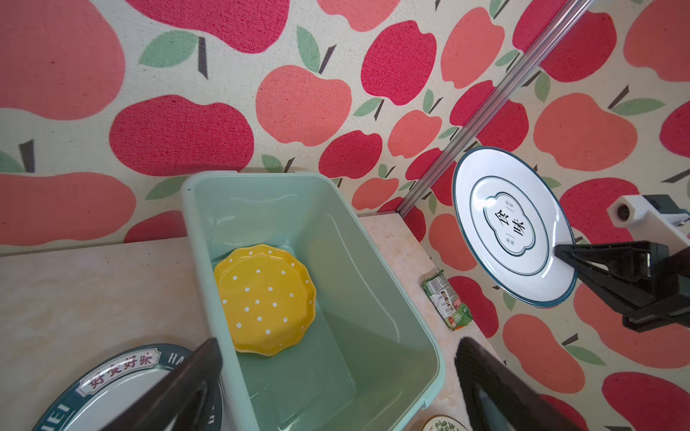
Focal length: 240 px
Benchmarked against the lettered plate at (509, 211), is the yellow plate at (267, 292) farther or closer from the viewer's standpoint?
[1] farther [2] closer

1

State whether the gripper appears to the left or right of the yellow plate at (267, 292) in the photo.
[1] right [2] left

1

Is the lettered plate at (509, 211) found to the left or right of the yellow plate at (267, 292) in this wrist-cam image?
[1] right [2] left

1

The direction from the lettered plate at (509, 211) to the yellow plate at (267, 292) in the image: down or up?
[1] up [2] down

2

